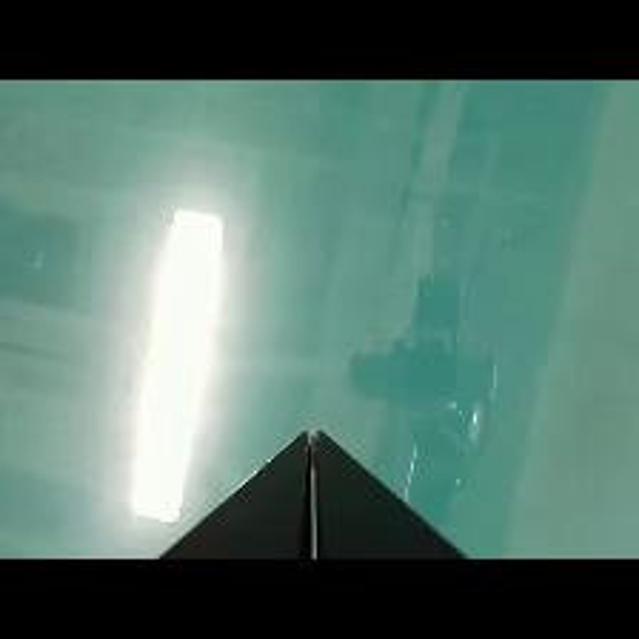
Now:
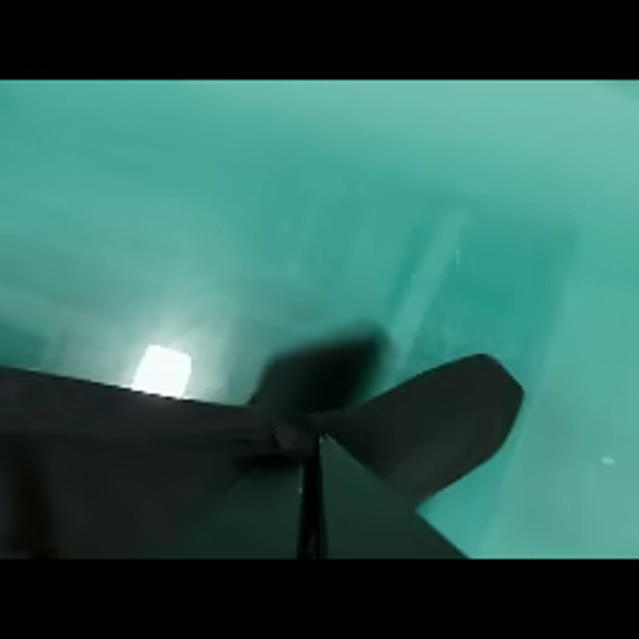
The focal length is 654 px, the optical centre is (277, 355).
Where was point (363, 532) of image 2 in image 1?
on the gripper
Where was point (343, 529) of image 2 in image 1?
on the gripper
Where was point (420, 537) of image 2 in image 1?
on the gripper
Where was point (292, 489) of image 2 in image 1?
on the gripper
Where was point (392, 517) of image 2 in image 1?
on the gripper
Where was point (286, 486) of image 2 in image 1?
on the gripper
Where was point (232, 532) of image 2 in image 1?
on the gripper
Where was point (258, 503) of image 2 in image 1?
on the gripper
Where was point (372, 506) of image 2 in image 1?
on the gripper
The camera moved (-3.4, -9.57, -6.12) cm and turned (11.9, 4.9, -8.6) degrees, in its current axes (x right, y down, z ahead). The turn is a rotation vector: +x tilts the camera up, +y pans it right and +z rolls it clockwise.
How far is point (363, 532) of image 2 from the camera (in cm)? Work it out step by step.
In image 1: it moves with the camera, so can't triangulate
Depth ≈ 11.0 cm
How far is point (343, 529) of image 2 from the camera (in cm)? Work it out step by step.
In image 1: it moves with the camera, so can't triangulate
Depth ≈ 11.1 cm
